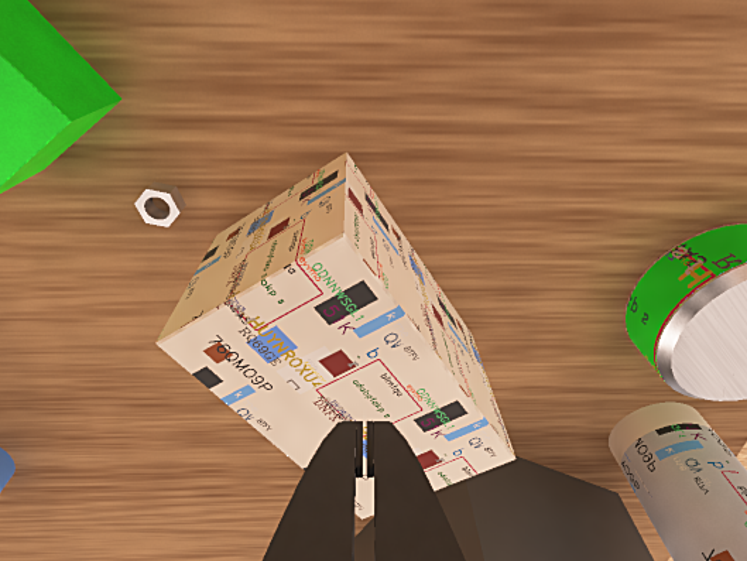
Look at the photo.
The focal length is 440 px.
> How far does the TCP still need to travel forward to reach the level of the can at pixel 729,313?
Close to 64 mm.
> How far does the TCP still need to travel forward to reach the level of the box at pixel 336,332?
Close to 21 mm.
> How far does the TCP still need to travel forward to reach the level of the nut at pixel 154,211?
Close to 87 mm.
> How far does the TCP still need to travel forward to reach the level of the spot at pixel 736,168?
Close to 98 mm.
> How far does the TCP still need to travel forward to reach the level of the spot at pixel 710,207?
Close to 98 mm.
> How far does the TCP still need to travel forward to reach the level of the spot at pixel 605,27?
Close to 94 mm.
